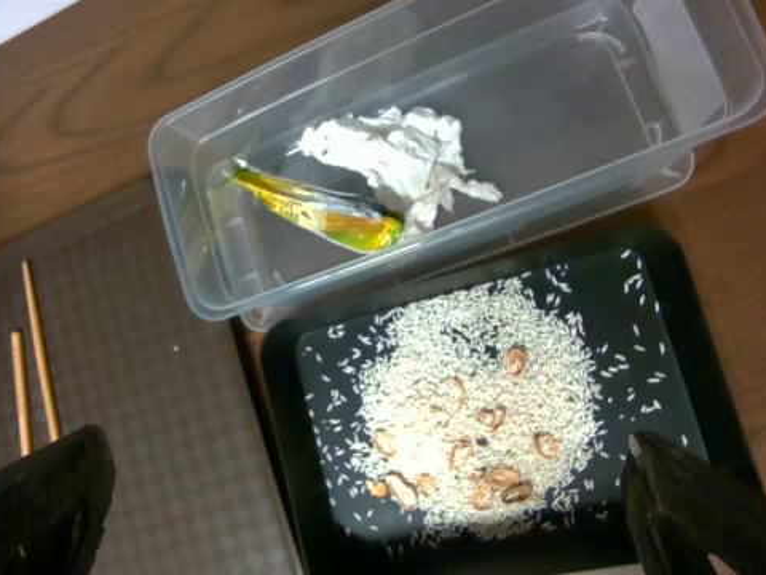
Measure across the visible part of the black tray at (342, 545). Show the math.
Actual size ~ 29.1 cm
Opposite edges: (288, 488), (718, 368)
Size in pixels = sqrt((718 - 288)**2 + (488 - 368)**2) = 446 px
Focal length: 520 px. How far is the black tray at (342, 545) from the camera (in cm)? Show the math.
Distance = focal length * actual size / size in pixels = 520 * 29.1 / 446 = 33.9 cm
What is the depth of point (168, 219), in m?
0.31
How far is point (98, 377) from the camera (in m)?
0.43
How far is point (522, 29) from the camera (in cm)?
36.1
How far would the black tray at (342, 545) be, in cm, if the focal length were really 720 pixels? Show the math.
Distance = focal length * actual size / size in pixels = 720 * 29.1 / 446 = 47.0 cm
